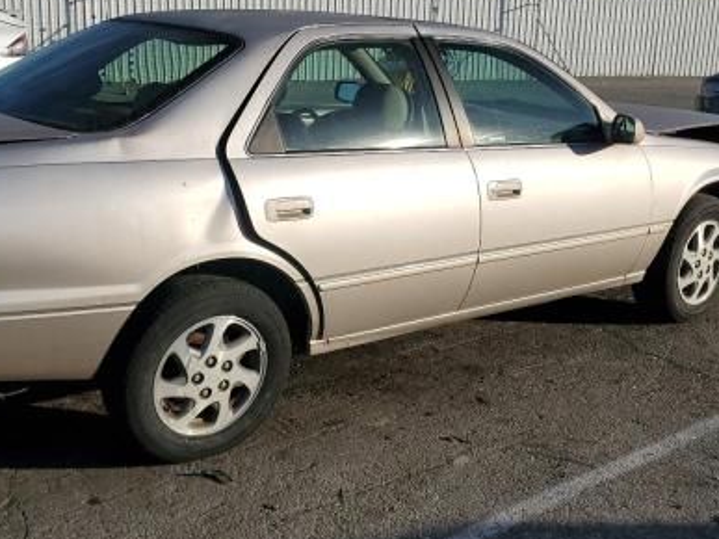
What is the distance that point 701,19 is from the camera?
75.0 ft

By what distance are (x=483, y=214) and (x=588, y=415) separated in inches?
36.9

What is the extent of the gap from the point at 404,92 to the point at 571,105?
39.2 inches

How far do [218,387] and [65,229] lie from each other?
83 centimetres

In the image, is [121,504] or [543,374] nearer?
[121,504]

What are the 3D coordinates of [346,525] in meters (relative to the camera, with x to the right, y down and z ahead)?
(-0.04, 0.82, 3.21)

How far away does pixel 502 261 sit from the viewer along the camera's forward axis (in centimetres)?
428

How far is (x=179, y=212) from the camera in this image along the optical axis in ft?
10.6

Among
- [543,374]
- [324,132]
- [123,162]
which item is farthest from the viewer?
[543,374]

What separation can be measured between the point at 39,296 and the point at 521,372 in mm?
2378

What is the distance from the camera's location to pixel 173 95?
3466mm

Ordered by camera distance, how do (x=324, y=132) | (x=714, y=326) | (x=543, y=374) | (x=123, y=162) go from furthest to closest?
(x=714, y=326) > (x=543, y=374) > (x=324, y=132) > (x=123, y=162)

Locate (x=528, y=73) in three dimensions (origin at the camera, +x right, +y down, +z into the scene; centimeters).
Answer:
(78, -91, 464)

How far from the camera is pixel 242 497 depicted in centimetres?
334

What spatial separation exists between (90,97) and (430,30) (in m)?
1.49

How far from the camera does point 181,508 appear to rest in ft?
10.6

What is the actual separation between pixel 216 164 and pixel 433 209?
98 centimetres

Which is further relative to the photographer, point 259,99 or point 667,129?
point 667,129

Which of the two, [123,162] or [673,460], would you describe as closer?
[123,162]

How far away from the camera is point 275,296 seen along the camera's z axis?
3.67 metres

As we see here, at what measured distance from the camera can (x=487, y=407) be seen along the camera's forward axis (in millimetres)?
4194

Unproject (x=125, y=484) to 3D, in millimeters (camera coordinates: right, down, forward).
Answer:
(-807, 740, 3358)

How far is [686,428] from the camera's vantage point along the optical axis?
13.5 ft
